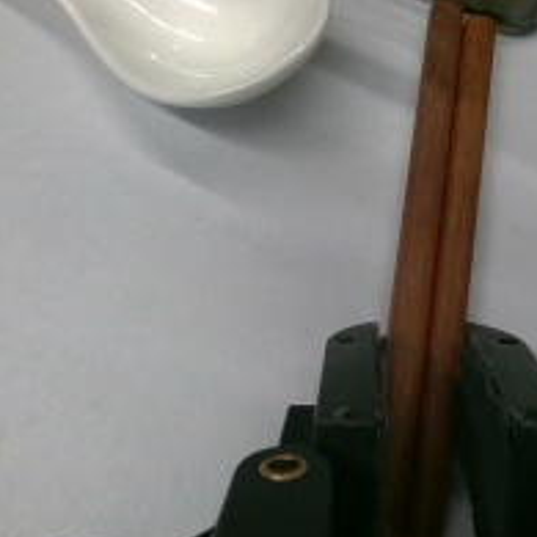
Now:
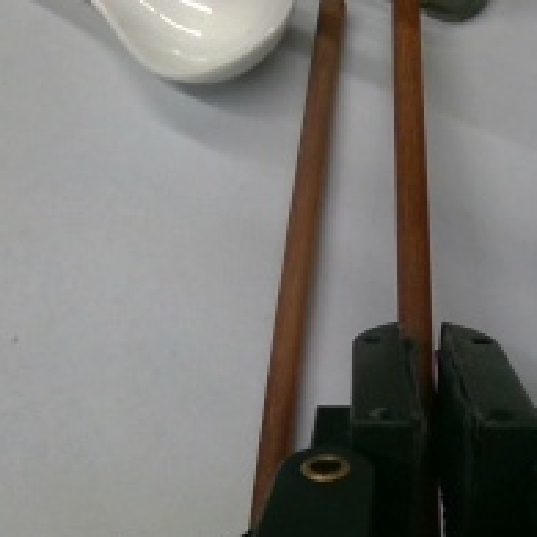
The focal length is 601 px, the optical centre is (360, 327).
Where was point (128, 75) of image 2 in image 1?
[99, 89]
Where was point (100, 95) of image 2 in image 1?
[63, 113]
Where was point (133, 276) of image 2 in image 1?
[116, 368]
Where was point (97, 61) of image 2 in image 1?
[58, 68]
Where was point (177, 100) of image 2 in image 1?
[166, 124]
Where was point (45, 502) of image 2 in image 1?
out of view
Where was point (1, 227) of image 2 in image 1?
out of view
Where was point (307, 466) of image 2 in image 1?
on the gripper
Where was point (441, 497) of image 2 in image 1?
on the gripper
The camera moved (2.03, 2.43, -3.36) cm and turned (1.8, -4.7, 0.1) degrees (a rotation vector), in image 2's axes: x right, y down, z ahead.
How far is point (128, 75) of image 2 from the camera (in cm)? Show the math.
Match in image 1: (99, 89)
Lens distortion: small
With the camera's turn undone = (99, 89) rotated by (-1.8, 4.7, -0.1) degrees = (158, 118)
Disparity in y = 118 - 75 = 43 px
Pixels from centre = 118 - 327 = -209 px
Depth = (focal length * move down - pixels from centre * move ahead) / disparity = (601 * 2.43 - (-209) * (-3.36)) / 43 = (1460.43 - 702.24) / 43 = 758.19 / 43 = 17.6 cm
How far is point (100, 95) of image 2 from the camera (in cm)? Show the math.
Match in image 1: (63, 113)
Lens distortion: small
With the camera's turn undone = (63, 113) rotated by (-1.8, 4.7, -0.1) degrees = (124, 142)
Disparity in y = 142 - 95 = 47 px
Pixels from centre = 142 - 327 = -185 px
Depth = (focal length * move down - pixels from centre * move ahead) / disparity = (601 * 2.43 - (-185) * (-3.36)) / 47 = (1460.43 - 621.6) / 47 = 838.83 / 47 = 17.8 cm
